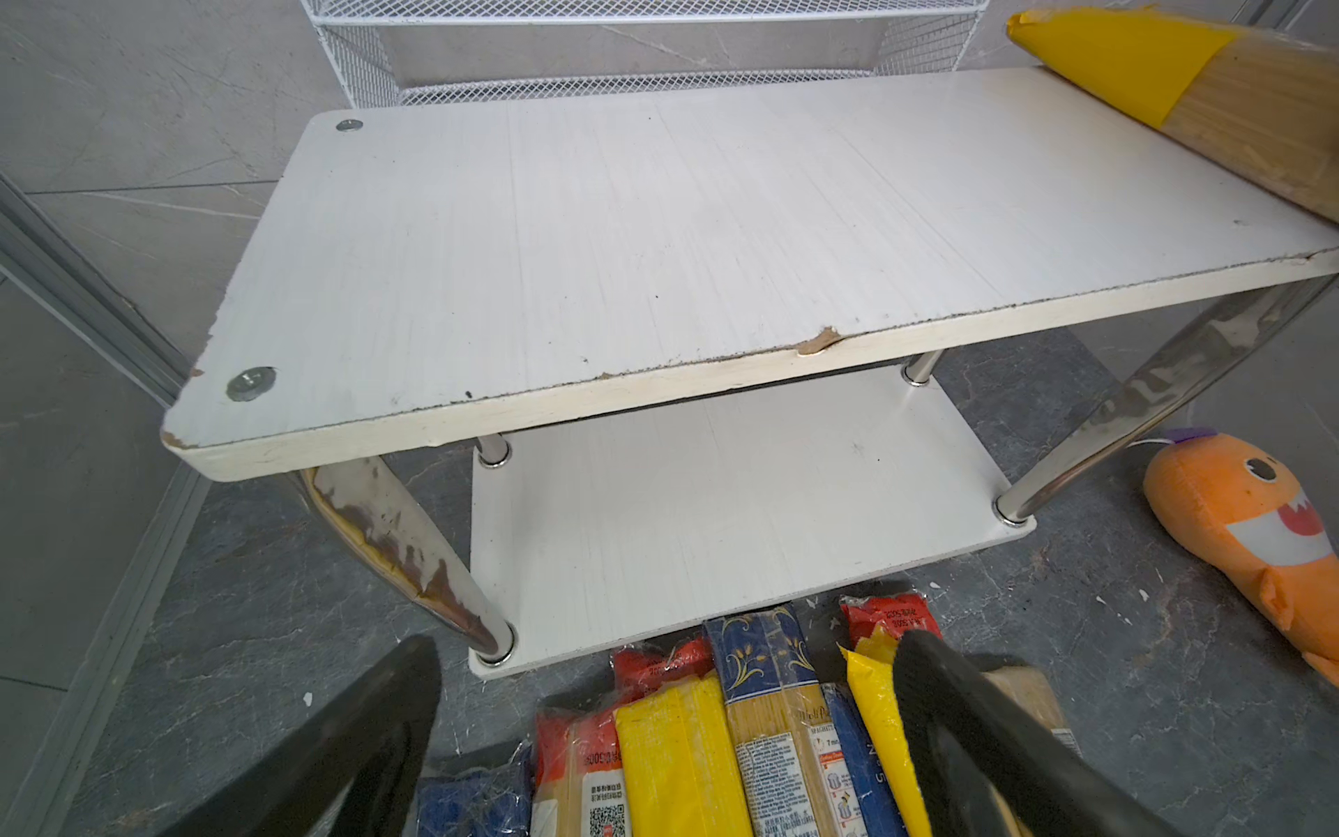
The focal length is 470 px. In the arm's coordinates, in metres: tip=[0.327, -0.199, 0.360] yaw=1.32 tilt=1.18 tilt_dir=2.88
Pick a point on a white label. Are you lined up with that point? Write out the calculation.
White label: pixel (769, 762)
Where the gripper would land if it went straight down: (649, 786)
Gap right in the picture: about 0.080 m
Gap up in the picture: about 0.010 m
Picture right, in the arm's axes = (cos(yaw), sin(yaw)) = (cos(1.32), sin(1.32)) = (0.248, 0.969)
Picture up, in the arm's axes = (-sin(yaw), cos(yaw)) = (-0.969, 0.248)
Move = gap right * picture right + gap up * picture up = 0.080 * (0.248, 0.969) + 0.010 * (-0.969, 0.248) = (0.010, 0.080) m
Target = tip + move = (0.327, -0.199) + (0.010, 0.080) = (0.337, -0.119) m
Distance to move = sqrt(0.010^2 + 0.080^2) = 0.081 m
Lined up (within 0.02 m)? 0.081 >= 0.02, so no
